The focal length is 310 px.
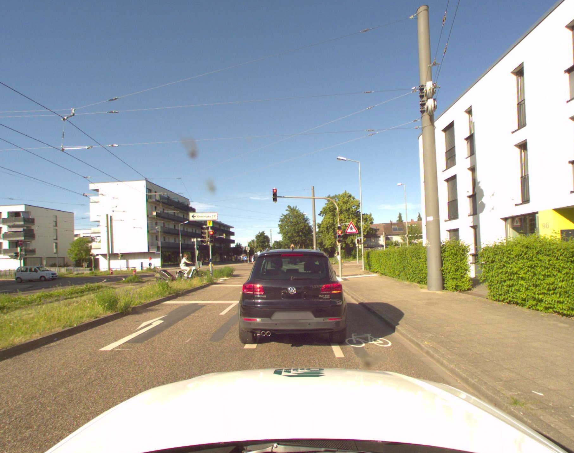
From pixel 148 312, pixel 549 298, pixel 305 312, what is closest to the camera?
pixel 305 312

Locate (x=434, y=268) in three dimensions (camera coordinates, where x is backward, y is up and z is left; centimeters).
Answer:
(-1046, -145, -514)

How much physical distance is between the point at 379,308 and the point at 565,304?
12.1 feet

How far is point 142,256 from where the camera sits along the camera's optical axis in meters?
59.0

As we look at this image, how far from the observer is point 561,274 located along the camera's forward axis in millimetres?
5939

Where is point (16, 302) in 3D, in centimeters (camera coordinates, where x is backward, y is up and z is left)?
(-1094, -268, 956)

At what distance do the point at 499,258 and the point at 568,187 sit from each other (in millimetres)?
4559

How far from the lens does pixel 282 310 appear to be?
4608mm

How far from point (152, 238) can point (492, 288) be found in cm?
6036

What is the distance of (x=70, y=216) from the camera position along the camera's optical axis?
237ft

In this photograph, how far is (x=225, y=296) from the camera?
11.6 meters

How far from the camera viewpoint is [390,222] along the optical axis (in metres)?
76.6

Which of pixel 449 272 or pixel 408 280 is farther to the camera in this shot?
pixel 408 280

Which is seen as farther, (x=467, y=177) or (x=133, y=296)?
(x=467, y=177)

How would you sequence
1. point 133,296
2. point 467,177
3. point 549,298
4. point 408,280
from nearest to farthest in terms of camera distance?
point 549,298, point 133,296, point 408,280, point 467,177

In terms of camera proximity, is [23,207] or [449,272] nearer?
[449,272]

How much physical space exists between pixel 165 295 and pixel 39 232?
69905mm

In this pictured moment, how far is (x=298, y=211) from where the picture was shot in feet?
227

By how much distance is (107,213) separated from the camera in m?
58.4

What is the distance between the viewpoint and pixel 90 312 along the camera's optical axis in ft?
24.4

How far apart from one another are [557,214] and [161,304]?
1337 centimetres

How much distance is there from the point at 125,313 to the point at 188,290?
16.1 ft

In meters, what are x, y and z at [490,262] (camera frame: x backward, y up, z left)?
(-7.98, -0.96, -5.39)
